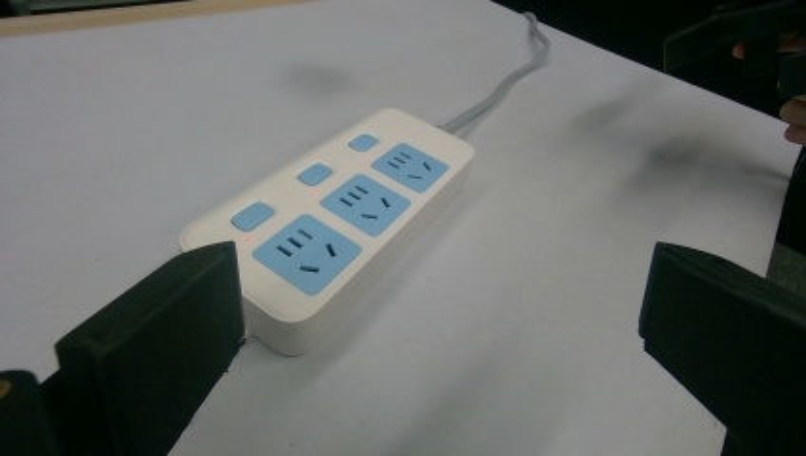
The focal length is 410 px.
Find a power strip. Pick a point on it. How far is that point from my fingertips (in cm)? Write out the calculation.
Where the fingertips would meet: pixel (438, 255), depth ≈ 11.4 cm
Power strip: pixel (331, 223), depth ≈ 19.2 cm
Ahead = object depth - fingertip depth = 19.2 - 11.4 = 7.8 cm
Right of the fingertips ≈ -4.3 cm
Down from the fingertips ≈ -1.0 cm
Total distance = sqrt(ahead^2 + right^2 + down^2) = sqrt(7.8^2 + (-4.3)^2 + (-1.0)^2) = 9.0 cm
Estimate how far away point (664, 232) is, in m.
0.276
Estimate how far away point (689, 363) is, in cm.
7.6
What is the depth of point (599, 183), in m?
0.306
